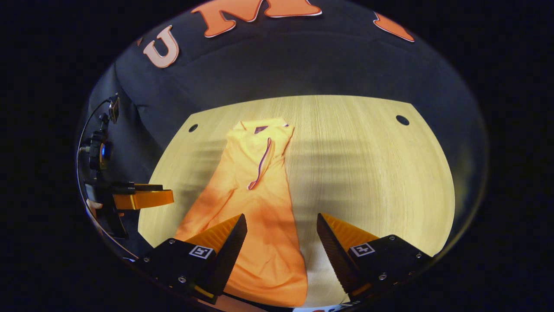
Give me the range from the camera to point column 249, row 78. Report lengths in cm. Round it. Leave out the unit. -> 42
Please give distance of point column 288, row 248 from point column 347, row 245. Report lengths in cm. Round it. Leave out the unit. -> 18
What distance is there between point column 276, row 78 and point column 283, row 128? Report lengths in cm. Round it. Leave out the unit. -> 23
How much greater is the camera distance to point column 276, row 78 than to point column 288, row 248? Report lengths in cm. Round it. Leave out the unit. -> 21
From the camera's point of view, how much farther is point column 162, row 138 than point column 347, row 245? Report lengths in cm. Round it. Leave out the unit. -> 62
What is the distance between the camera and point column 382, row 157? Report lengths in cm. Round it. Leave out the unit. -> 27
